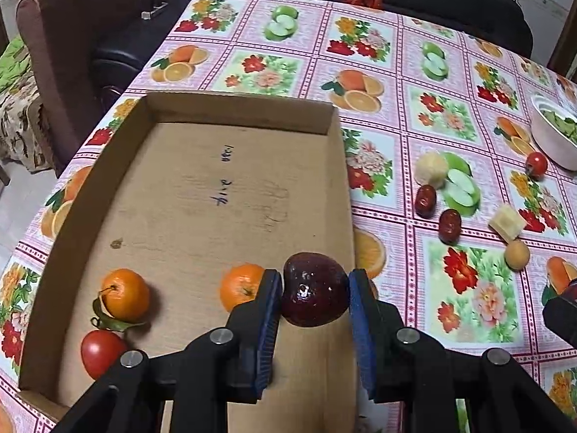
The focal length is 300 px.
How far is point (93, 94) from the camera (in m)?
1.04
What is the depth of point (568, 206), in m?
0.30
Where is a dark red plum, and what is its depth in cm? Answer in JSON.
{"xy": [314, 289], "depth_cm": 11.0}
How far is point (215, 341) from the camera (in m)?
0.08
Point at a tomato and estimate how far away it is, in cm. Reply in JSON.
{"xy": [101, 353], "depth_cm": 12.8}
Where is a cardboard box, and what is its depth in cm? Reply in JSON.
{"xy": [211, 193], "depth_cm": 24.4}
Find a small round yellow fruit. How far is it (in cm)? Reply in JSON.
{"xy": [517, 254], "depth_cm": 22.5}
